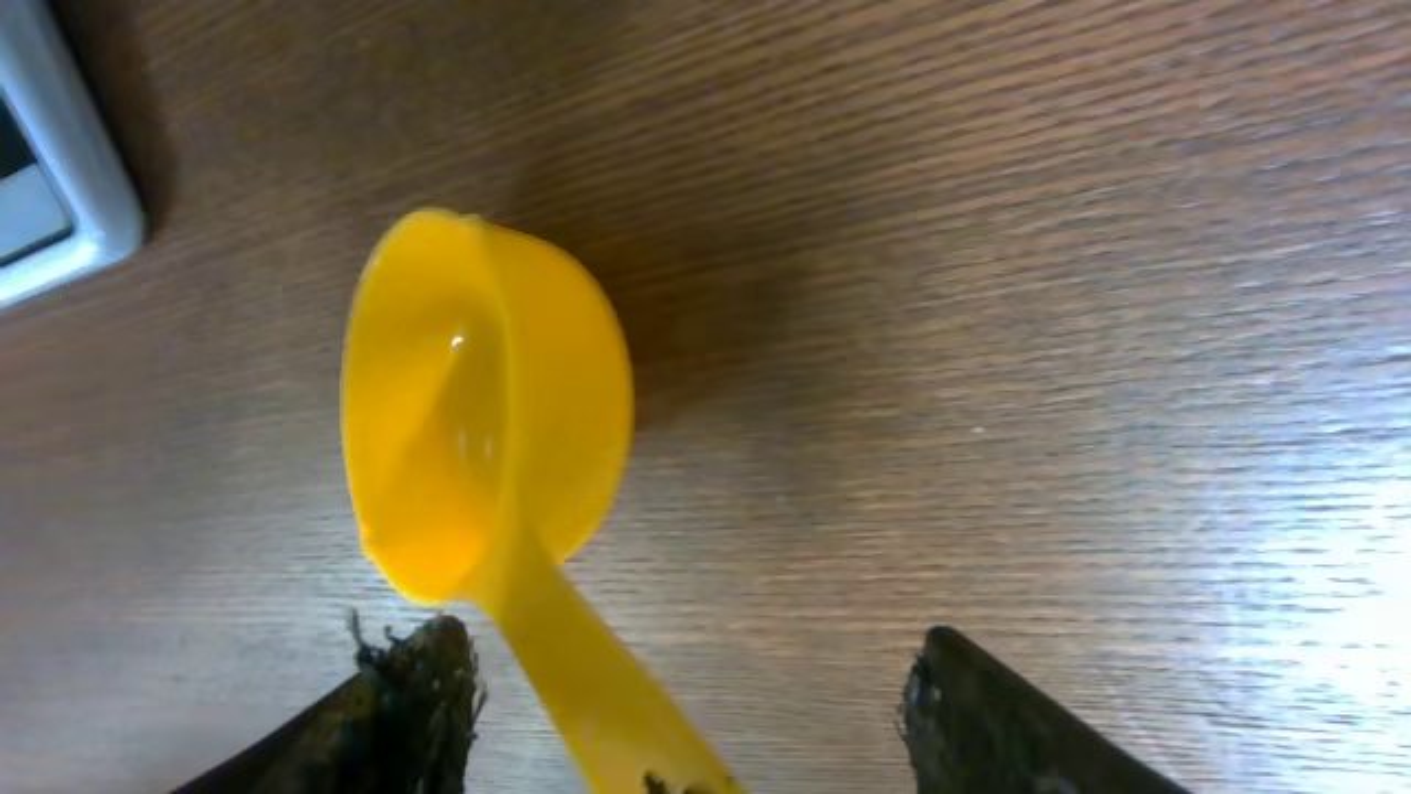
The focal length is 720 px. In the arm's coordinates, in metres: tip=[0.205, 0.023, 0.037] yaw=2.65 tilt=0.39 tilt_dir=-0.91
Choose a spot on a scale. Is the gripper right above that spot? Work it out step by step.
Scale: pixel (71, 210)
Where the gripper would land: (788, 513)
Error right in the picture ≈ -0.172 m
Error up in the picture ≈ 0.055 m
Picture right, in the arm's axes = (cos(yaw), sin(yaw)) = (cos(2.65), sin(2.65)) = (-0.882, 0.472)
Picture up, in the arm's axes = (-sin(yaw), cos(yaw)) = (-0.472, -0.882)
Move = error right * picture right + error up * picture up = -0.172 * (-0.882, 0.472) + 0.055 * (-0.472, -0.882) = (0.126, -0.130) m
Goal = tip + move = (0.205, 0.023) + (0.126, -0.130) = (0.331, -0.107) m
Distance to move = sqrt(0.126^2 + (-0.130)^2) = 0.181 m
Lined up (within 0.02 m)? 0.181 >= 0.02, so no
